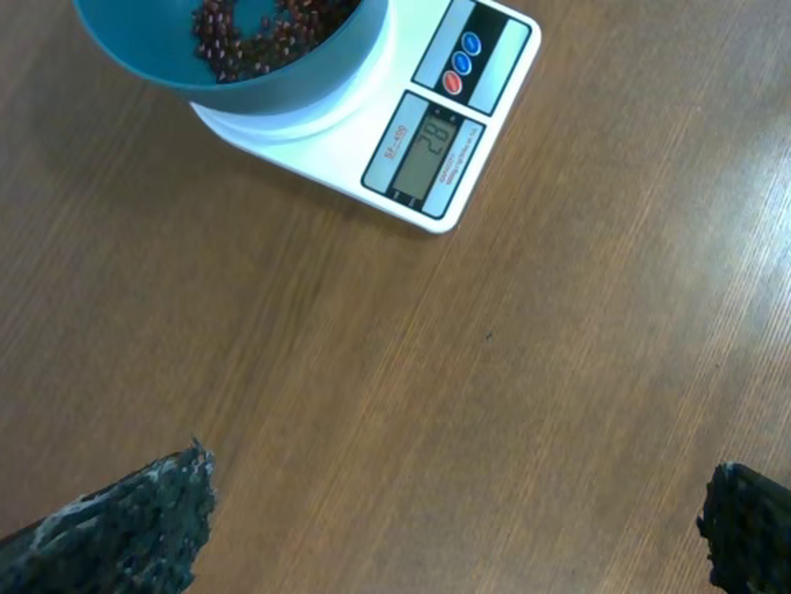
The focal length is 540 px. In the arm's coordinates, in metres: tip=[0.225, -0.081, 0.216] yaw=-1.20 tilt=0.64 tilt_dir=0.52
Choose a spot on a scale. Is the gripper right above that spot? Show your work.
Scale: at (391, 141)
Going straight down, the gripper lands at: (506, 420)
Offset right in the picture ≈ -0.070 m
Offset up in the picture ≈ 0.169 m
Picture right, in the arm's axes = (cos(yaw), sin(yaw)) = (cos(-1.20), sin(-1.20)) = (0.362, -0.932)
Picture up, in the arm's axes = (-sin(yaw), cos(yaw)) = (0.932, 0.362)
Move = offset right × picture right + offset up × picture up = -0.070 × (0.362, -0.932) + 0.169 × (0.932, 0.362) = (0.132, 0.126) m
Target = tip + move = (0.225, -0.081) + (0.132, 0.126) = (0.357, 0.045) m
Distance to move = √(0.132² + 0.126²) = 0.182 m
Lined up (within 0.02 m)? 0.182 ≥ 0.02, so no
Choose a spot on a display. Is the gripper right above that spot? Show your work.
Display: at (435, 137)
Going straight down, the gripper lands at: (506, 420)
Offset right in the picture ≈ -0.042 m
Offset up in the picture ≈ 0.172 m
Picture right, in the arm's axes = (cos(yaw), sin(yaw)) = (cos(-1.20), sin(-1.20)) = (0.362, -0.932)
Picture up, in the arm's axes = (-sin(yaw), cos(yaw)) = (0.932, 0.362)
Move = offset right × picture right + offset up × picture up = -0.042 × (0.362, -0.932) + 0.172 × (0.932, 0.362) = (0.145, 0.101) m
Target = tip + move = (0.225, -0.081) + (0.145, 0.101) = (0.370, 0.020) m
Distance to move = √(0.145² + 0.101²) = 0.177 m
Lined up (within 0.02 m)? 0.177 ≥ 0.02, so no
